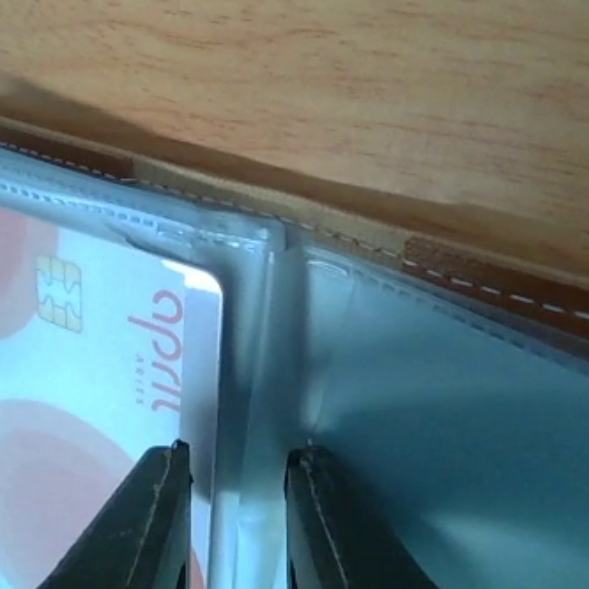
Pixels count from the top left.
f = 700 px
What move in the plane perpendicular to the gripper's axis makes the tool tip face the wallet head-on?
right by 34 mm and up by 22 mm
